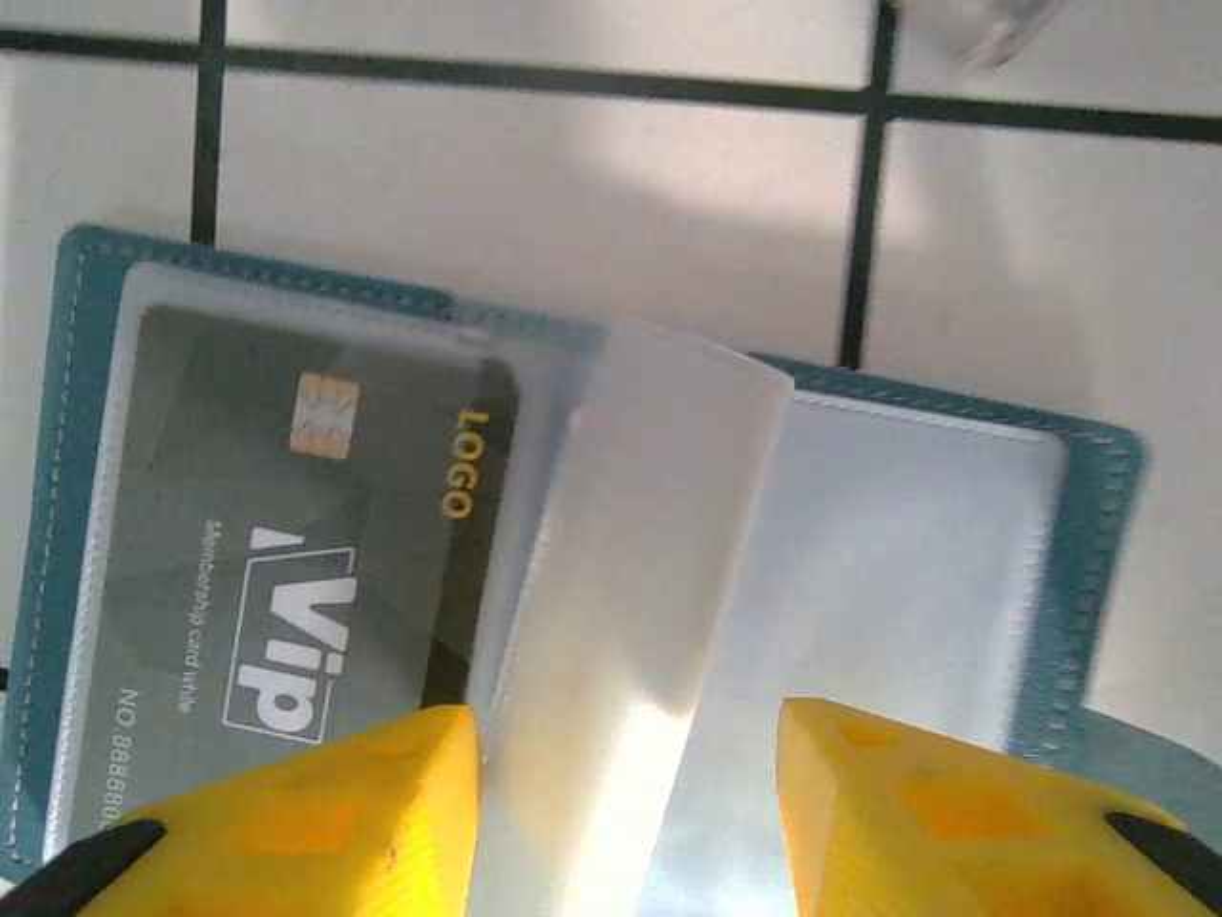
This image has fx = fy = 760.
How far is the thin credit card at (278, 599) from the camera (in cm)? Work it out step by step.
True size ≈ 5.5 cm
Endpoints: (106, 567), (472, 636)
Size in pixels = √((472 - 106)² + (636 - 567)²) = 372 px
Distance from the camera = focal length × true size / size in pixels = 760 × 5.5 / 372 = 11.2 cm
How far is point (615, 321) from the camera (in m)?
0.113
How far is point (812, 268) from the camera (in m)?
0.111
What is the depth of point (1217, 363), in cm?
11.0
